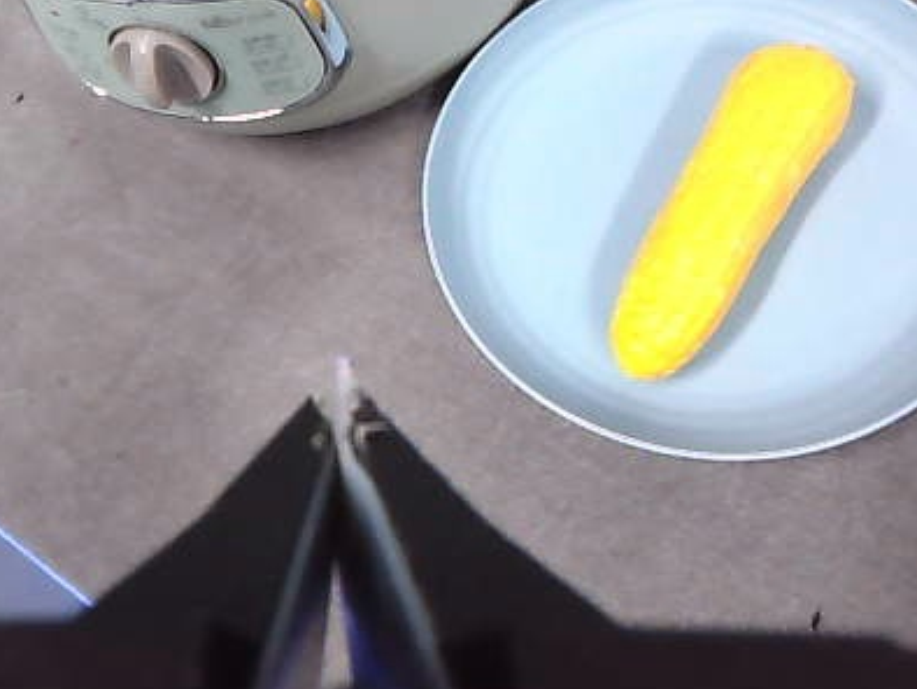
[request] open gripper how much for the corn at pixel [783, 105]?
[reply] about 1.3 in
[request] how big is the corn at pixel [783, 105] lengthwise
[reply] about 5.2 in
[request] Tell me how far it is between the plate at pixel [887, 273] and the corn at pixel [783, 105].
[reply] about 2.7 in
